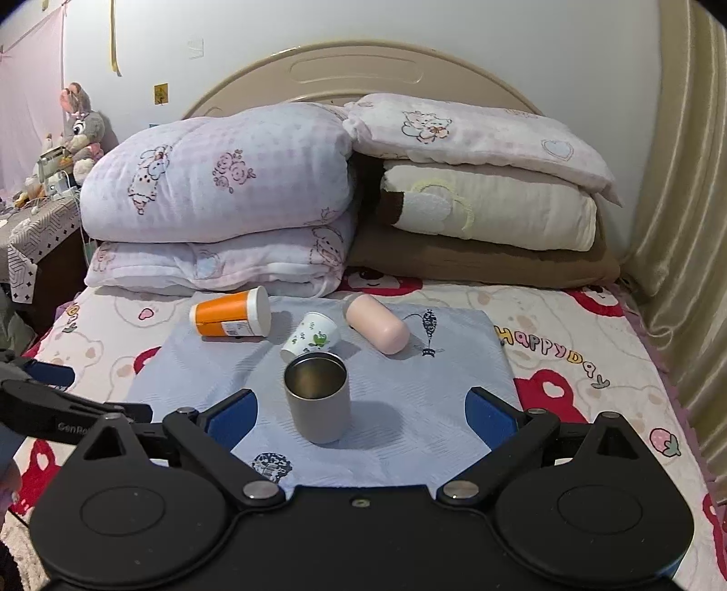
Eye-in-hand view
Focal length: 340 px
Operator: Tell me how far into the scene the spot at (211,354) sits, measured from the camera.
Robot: About 21.1 inches
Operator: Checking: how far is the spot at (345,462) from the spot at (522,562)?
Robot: About 15.2 inches
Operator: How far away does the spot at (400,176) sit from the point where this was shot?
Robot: About 24.4 inches
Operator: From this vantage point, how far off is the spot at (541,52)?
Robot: About 27.5 inches
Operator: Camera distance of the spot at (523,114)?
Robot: About 28.5 inches
